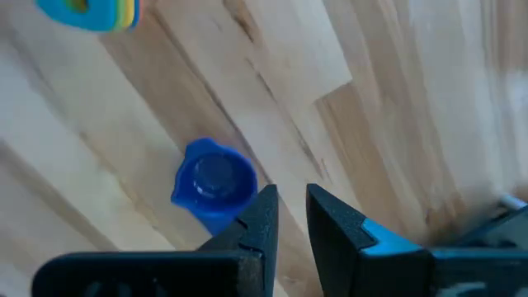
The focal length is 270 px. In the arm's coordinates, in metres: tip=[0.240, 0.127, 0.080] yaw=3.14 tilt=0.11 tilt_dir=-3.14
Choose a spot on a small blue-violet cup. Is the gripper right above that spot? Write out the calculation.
Small blue-violet cup: at (214, 181)
Going straight down, the gripper lands at: (269, 130)
Gap right in the picture ≈ -0.042 m
Gap up in the picture ≈ -0.032 m
Picture right, in the arm's axes = (cos(yaw), sin(yaw)) = (cos(3.14), sin(3.14)) = (-1.000, 0.002)
Picture up, in the arm's axes = (-sin(yaw), cos(yaw)) = (-0.002, -1.000)
Move = gap right × picture right + gap up × picture up = -0.042 × (-1.000, 0.002) + (-0.032) × (-0.002, -1.000) = (0.042, 0.032) m
Goal = tip + move = (0.240, 0.127) + (0.042, 0.032) = (0.282, 0.159) m
Distance to move = √(0.042² + 0.032²) = 0.053 m
Lined up (within 0.02 m)? 0.053 ≥ 0.02, so no
